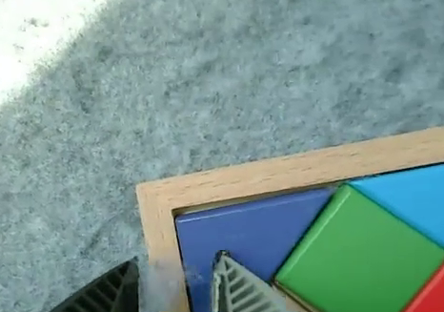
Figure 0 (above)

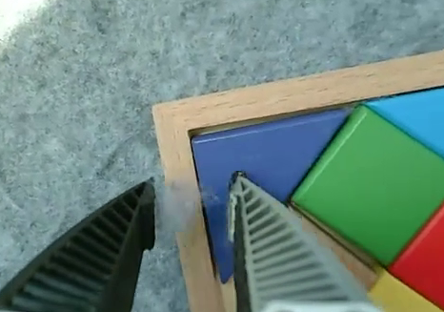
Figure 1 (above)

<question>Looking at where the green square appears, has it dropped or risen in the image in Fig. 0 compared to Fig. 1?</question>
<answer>dropped</answer>
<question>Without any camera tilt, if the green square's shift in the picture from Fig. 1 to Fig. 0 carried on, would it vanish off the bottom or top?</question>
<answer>bottom</answer>
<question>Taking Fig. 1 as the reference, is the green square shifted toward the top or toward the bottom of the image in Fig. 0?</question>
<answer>toward the bottom</answer>
